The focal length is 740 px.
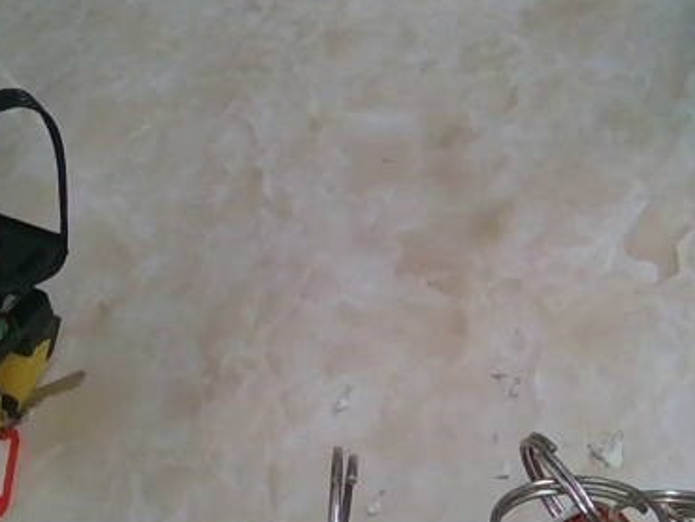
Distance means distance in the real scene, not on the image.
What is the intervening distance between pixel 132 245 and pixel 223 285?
2.83 inches

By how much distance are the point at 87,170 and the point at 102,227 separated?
5.8 centimetres

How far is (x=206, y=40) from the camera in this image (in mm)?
543

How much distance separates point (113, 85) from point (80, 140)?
0.056 metres

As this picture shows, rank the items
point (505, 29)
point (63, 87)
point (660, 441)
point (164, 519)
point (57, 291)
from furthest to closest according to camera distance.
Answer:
point (63, 87) → point (505, 29) → point (57, 291) → point (164, 519) → point (660, 441)

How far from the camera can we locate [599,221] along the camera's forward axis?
366mm

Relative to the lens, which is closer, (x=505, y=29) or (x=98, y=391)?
(x=98, y=391)

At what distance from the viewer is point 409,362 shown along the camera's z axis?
340 millimetres

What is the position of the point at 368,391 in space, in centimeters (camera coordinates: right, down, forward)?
(0.9, 5.9, 33.6)

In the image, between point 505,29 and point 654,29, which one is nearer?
point 654,29

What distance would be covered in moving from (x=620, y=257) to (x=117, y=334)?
0.257 meters

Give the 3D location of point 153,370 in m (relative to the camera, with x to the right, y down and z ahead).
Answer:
(-0.099, 0.056, 0.371)

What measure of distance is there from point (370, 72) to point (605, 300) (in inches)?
8.69

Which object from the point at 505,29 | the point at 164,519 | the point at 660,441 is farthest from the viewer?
the point at 505,29

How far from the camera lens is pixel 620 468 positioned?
28.9 cm

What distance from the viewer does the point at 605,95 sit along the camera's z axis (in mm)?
418

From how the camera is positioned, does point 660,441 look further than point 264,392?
No

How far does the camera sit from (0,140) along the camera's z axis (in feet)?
1.735

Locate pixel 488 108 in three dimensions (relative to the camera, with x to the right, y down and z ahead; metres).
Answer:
(0.080, -0.086, 0.433)

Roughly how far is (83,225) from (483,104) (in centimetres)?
24.9

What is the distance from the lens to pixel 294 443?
328mm

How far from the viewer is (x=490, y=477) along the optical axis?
0.979 feet

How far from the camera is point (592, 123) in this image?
407mm
